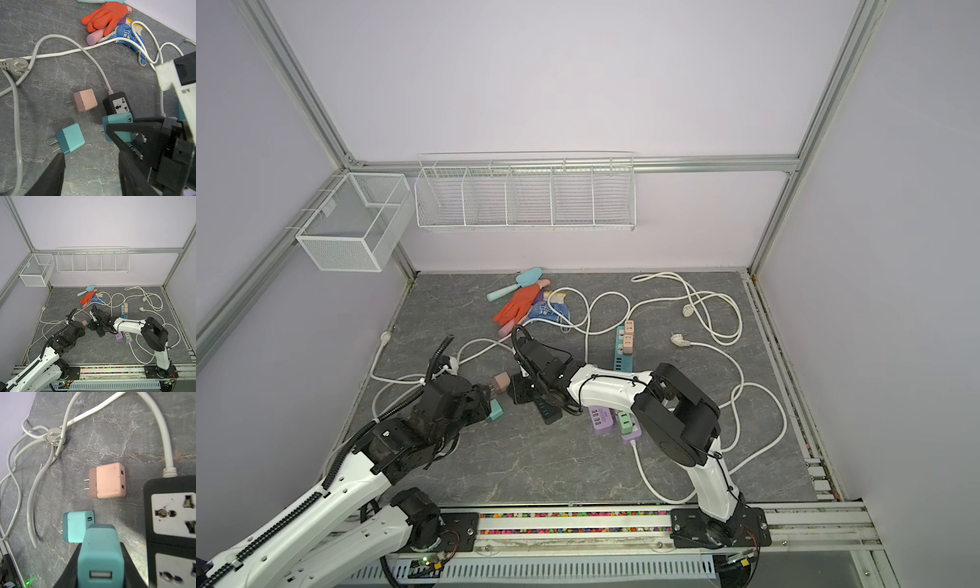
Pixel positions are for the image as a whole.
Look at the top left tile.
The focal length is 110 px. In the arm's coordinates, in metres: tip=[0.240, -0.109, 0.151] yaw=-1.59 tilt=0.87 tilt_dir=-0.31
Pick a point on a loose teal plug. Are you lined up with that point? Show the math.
Loose teal plug: at (70, 138)
Spot straight below the gripper: (67, 150)
Gap right in the picture: about 0.004 m
Gap up in the picture: about 0.018 m
Picture right, in the arm's axes = (cos(yaw), sin(yaw)) = (cos(-1.59), sin(-1.59)) = (-0.019, -1.000)
Picture up, in the arm's axes = (-sin(yaw), cos(yaw)) = (1.000, -0.019)
Move = gap right * picture right + gap up * picture up = 0.004 * (-0.019, -1.000) + 0.018 * (1.000, -0.019) = (0.018, -0.004) m
New position = tip + move = (0.240, -0.109) + (0.018, -0.004) = (0.258, -0.113) m
Distance to move = sqrt(0.018^2 + (-0.004)^2) = 0.018 m
Lined up (within 0.02 m)? 0.018 < 0.02, so yes
